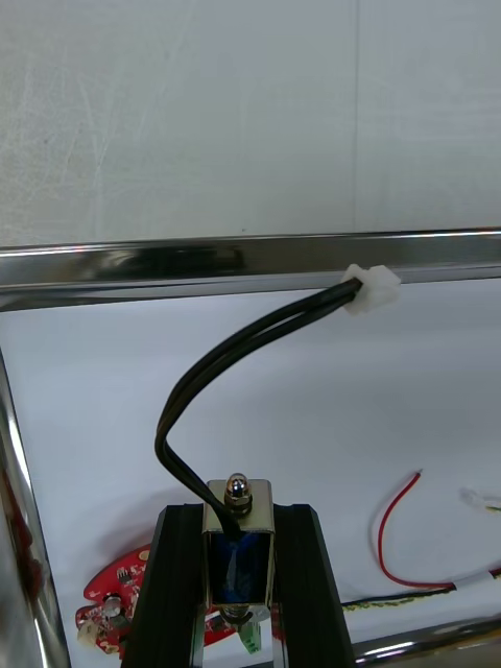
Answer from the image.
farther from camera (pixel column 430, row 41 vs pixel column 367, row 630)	pixel column 367, row 630
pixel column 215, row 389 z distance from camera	17.0 cm
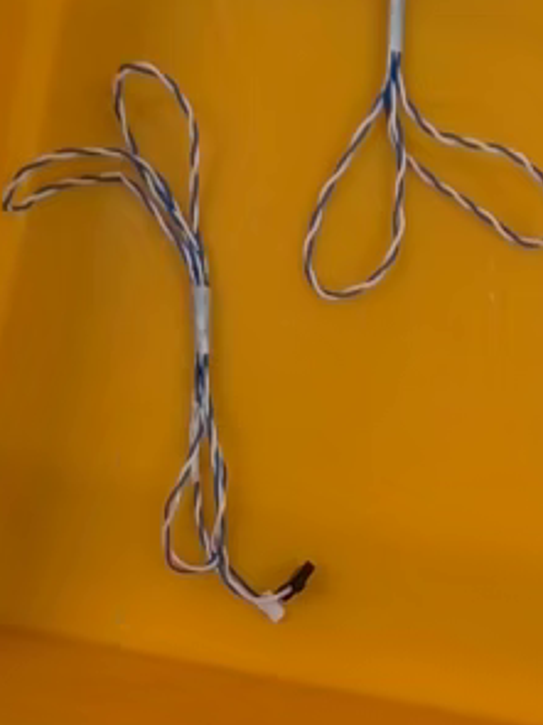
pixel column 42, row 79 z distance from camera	28.7 cm
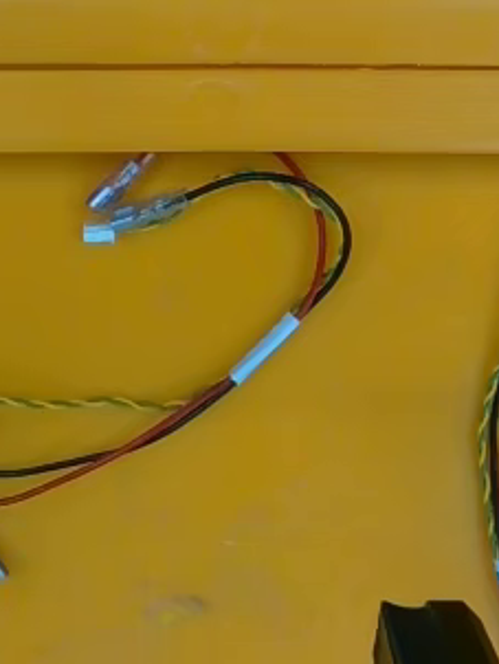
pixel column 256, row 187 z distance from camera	22.2 cm
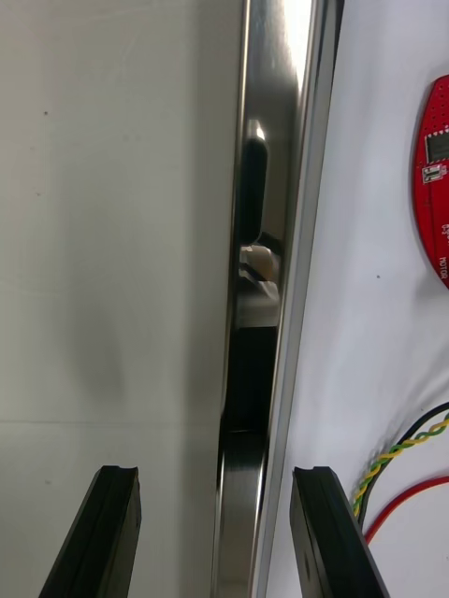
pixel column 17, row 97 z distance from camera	8.9 cm
